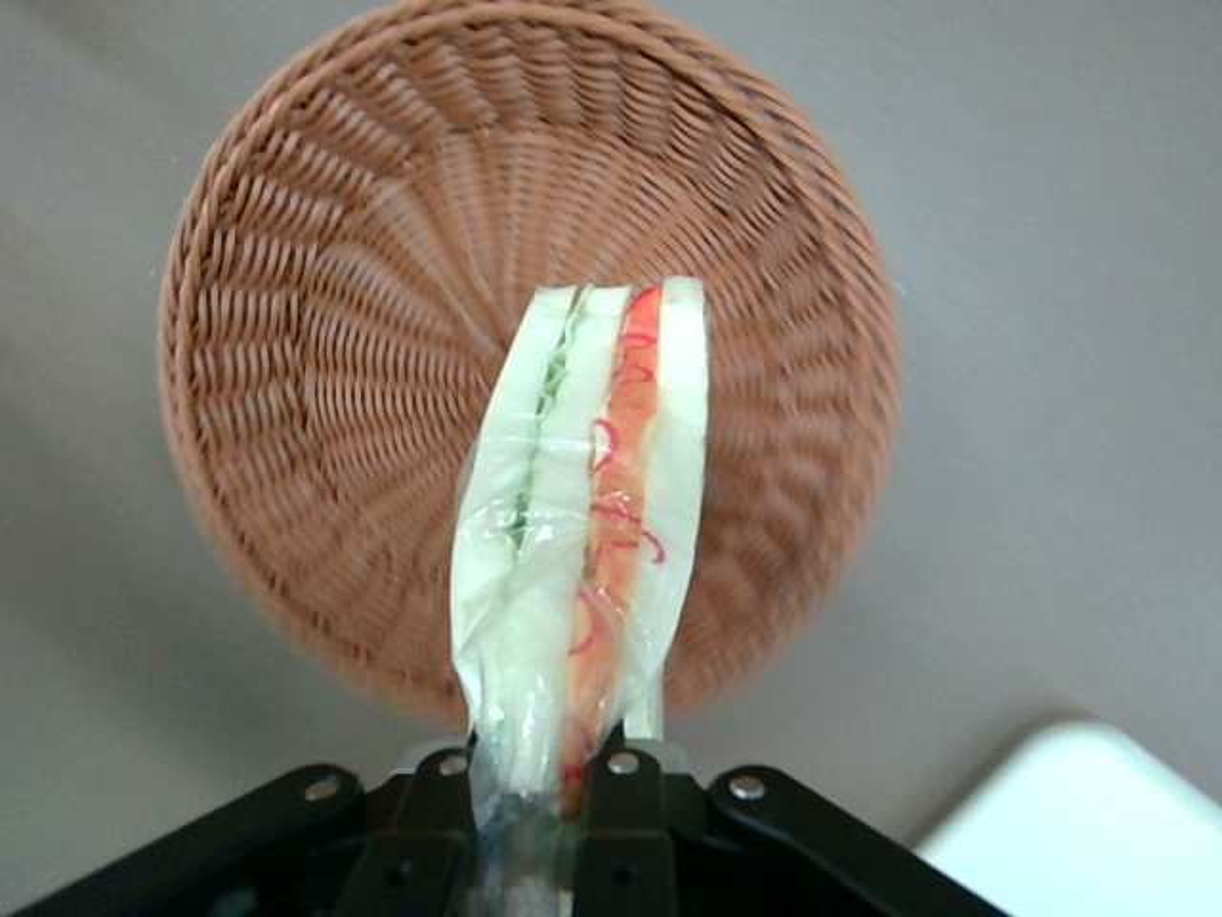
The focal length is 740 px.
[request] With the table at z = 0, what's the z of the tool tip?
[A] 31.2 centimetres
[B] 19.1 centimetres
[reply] [B]
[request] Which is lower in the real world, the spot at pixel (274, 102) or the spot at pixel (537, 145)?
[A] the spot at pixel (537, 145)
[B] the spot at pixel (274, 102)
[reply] [A]
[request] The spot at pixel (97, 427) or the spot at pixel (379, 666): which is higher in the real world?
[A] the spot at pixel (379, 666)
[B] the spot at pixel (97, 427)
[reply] [A]
